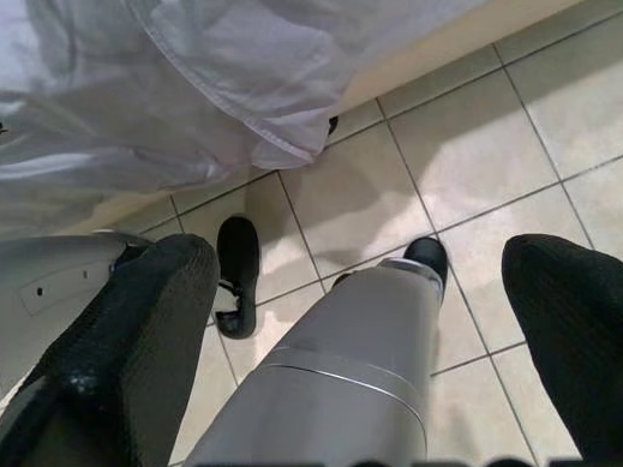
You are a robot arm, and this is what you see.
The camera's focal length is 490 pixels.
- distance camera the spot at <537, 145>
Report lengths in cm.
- around 63.8 centimeters
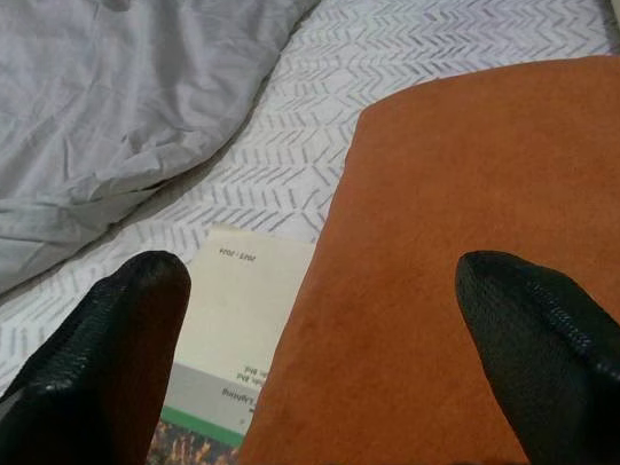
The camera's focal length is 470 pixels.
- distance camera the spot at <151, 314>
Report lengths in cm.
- around 7.9 centimeters
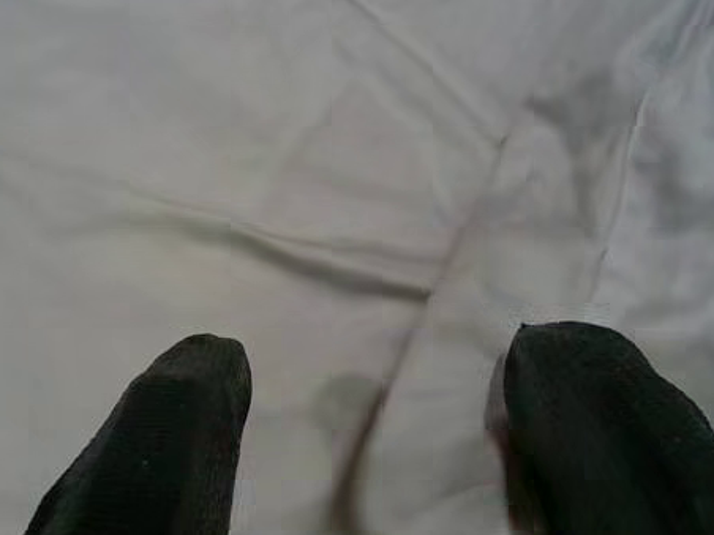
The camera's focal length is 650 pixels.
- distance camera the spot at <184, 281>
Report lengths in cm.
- around 13.4 centimeters
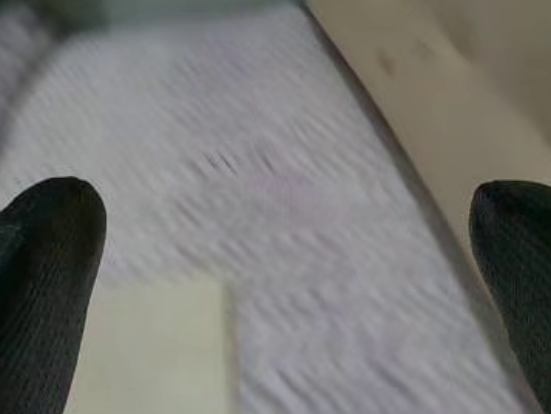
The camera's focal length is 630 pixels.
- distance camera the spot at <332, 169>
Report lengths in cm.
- around 58.1 centimeters
